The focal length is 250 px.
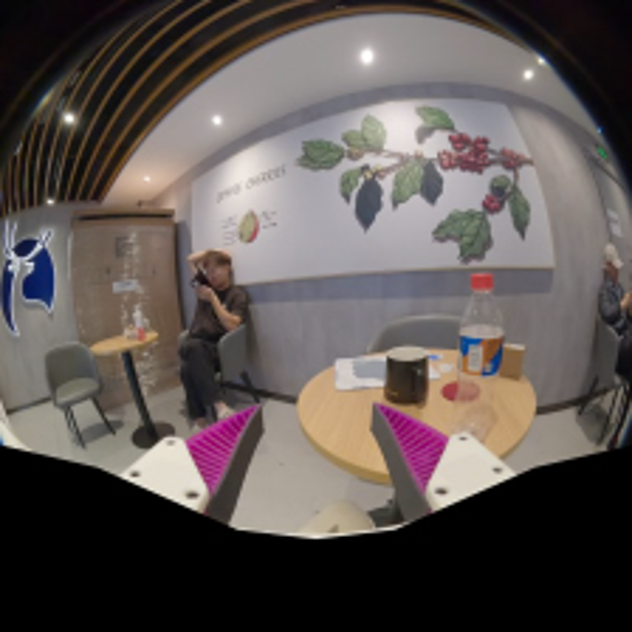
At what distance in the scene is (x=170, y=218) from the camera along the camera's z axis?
2263 millimetres

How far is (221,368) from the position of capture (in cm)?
159.1

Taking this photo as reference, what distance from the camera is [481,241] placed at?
3.688 feet

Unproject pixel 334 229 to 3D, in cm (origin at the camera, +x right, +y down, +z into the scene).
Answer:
(11.6, -54.4, 151.6)

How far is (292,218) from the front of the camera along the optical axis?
64.59 inches

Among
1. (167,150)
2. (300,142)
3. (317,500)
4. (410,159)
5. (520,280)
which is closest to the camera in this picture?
(317,500)

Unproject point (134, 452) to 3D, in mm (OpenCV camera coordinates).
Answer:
(-1227, 929, 1089)

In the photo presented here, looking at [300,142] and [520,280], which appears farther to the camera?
[300,142]

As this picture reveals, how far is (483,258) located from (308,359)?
137.9 cm

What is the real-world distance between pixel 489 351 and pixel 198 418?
1684mm

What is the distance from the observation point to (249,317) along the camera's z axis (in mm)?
2007

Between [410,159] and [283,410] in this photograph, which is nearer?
[410,159]

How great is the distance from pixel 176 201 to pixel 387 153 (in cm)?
232.2

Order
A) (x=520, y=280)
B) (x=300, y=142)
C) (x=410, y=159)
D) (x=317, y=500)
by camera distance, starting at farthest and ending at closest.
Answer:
(x=300, y=142), (x=410, y=159), (x=520, y=280), (x=317, y=500)

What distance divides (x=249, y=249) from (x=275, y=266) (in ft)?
0.951

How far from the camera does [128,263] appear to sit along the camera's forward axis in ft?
5.963

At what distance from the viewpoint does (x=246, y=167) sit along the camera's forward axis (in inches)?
68.94

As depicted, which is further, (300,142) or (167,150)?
(167,150)

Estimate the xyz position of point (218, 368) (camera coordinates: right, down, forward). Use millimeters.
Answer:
(-680, 371, 1603)

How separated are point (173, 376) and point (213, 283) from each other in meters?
1.250

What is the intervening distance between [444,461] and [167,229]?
2861 millimetres

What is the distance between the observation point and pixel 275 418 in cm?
169.9

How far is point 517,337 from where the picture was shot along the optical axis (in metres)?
1.120
